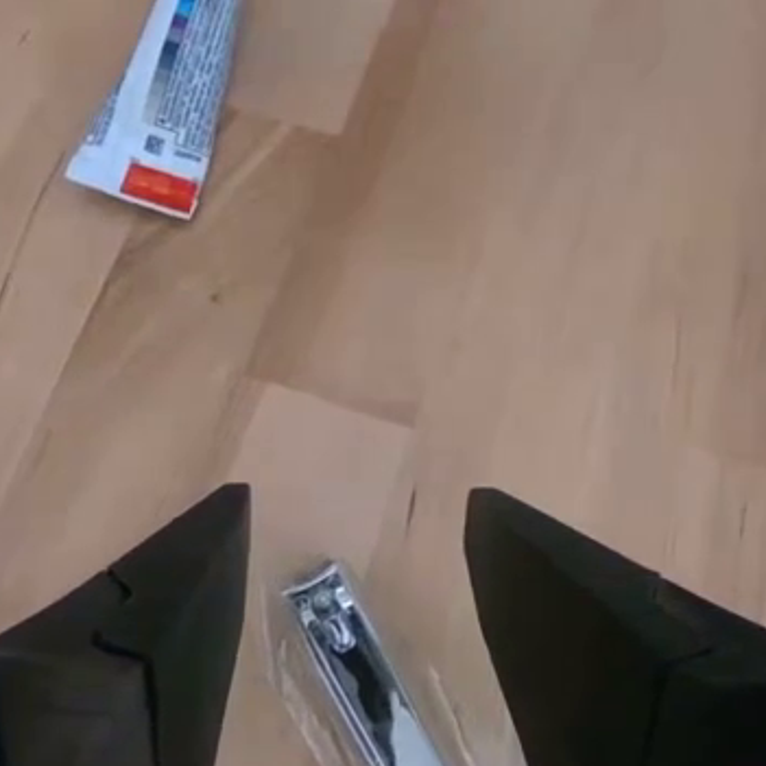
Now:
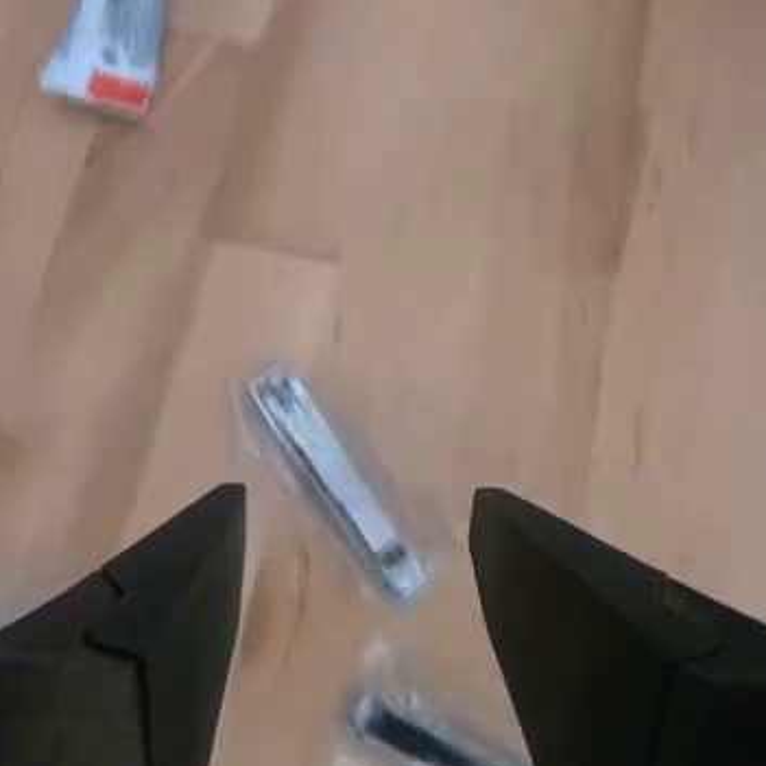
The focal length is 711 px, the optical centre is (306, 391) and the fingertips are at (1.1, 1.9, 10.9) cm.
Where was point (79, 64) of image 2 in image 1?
[115, 153]
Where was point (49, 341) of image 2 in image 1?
[42, 493]
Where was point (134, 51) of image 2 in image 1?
[182, 140]
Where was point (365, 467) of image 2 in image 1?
[429, 720]
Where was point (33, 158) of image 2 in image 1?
[50, 261]
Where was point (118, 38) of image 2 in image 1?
[165, 124]
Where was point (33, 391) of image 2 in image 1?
[13, 559]
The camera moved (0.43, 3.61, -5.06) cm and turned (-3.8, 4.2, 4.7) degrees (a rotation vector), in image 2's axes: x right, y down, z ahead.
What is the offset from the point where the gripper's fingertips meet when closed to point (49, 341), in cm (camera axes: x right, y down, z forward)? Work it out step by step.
In image 1: (42, 493)
Lens distortion: small
Without the rotation = (42, 493) rotated by (3.8, -4.2, -4.7) degrees = (-9, 471)
Shift in y = 471 - 341 = 130 px
Pixels from centre = 471 - 391 = 80 px
Depth = (focal length * move down - pixels from centre * move ahead) / shift = (711 * 3.61 - 80 * (-5.06)) / 130 = (2566.71 - (-404.8)) / 130 = 2971.51 / 130 = 22.9 cm
Right of the camera = (x - centre x) * depth / focal length = (49 - 306) * 22.9 / 711 = -8.3 cm
Down from the camera = (y - centre y) * depth / focal length = (341 - 391) * 22.9 / 711 = -1.6 cm
Offset = (right, down, depth) - fingertips = (-8.3, -1.6, 22.9) - (1.1, 1.9, 10.9) = (-9.4, -3.5, 12.0) cm
If I closed now, would that point be between the fingertips? no
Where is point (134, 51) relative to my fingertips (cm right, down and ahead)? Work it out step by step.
In image 1: (182, 140)
Lens distortion: small
Without the rotation = (182, 140) rotated by (3.8, -4.2, -4.7) degrees = (100, 95)
Shift in y = 95 - 51 = 44 px
Pixels from centre = 95 - 391 = -296 px
Depth = (focal length * move down - pixels from centre * move ahead) / shift = (711 * 3.61 - (-296) * (-5.06)) / 44 = (2566.71 - 1497.76) / 44 = 1068.95 / 44 = 24.3 cm
Right of the camera ~ -5.9 cm
Down from the camera ~ -11.8 cm
Offset = (right, down, depth) - fingertips = (-5.9, -11.8, 24.3) - (1.1, 1.9, 10.9) = (-7.0, -13.7, 13.4) cm
If I closed now, would that point be between the fingertips? no
